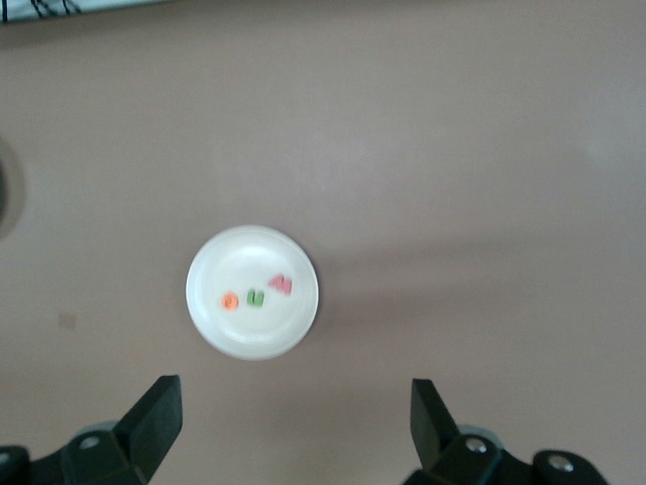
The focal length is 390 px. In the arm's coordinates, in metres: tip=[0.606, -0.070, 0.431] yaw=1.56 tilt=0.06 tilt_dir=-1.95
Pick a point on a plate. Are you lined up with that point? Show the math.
Plate: at (252, 283)
Where the gripper would land: (332, 257)
Offset right in the image: about -0.122 m
Offset up in the image: about -0.040 m
Image right, in the arm's axes = (cos(yaw), sin(yaw)) = (cos(1.56), sin(1.56)) = (0.011, 1.000)
Image up, in the arm's axes = (-sin(yaw), cos(yaw)) = (-1.000, 0.011)
Move = offset right * image right + offset up * image up = -0.122 * (0.011, 1.000) + (-0.040) * (-1.000, 0.011) = (0.039, -0.122) m
New position = tip + move = (0.606, -0.070) + (0.039, -0.122) = (0.645, -0.192) m
Distance to move = sqrt(0.039^2 + (-0.122)^2) = 0.128 m
Lined up (within 0.02 m)? 0.128 >= 0.02, so no
